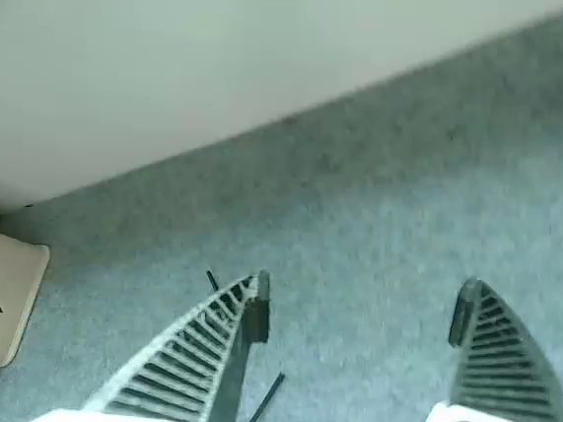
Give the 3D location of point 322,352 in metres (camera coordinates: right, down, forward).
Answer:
(0.029, 0.100, 0.314)

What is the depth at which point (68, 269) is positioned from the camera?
51.9 centimetres

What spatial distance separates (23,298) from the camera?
20.80 inches

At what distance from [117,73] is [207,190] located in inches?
5.02

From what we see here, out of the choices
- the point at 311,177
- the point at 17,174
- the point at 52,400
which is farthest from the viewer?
the point at 17,174

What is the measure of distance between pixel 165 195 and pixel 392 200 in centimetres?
24.9

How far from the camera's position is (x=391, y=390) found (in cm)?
28.0

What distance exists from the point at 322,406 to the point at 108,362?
0.229m

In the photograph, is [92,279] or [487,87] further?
[92,279]

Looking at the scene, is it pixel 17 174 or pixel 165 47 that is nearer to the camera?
pixel 165 47

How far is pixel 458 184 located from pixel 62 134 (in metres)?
0.391

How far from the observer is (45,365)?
483mm

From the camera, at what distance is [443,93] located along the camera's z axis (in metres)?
0.321

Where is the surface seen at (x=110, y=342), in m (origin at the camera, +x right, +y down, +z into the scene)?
(-0.162, 0.126, 0.437)

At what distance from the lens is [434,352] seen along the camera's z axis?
0.895 feet

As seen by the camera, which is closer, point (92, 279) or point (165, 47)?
point (165, 47)

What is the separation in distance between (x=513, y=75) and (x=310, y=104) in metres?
0.168

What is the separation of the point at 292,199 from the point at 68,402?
0.297 metres

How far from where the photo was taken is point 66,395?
1.472 ft

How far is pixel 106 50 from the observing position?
35.4cm

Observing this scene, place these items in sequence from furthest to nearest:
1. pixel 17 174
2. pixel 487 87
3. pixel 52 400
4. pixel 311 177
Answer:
pixel 17 174
pixel 52 400
pixel 311 177
pixel 487 87

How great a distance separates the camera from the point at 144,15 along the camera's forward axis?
1.039ft

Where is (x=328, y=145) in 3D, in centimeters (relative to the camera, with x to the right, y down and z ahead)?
(3.9, -5.5, 36.7)
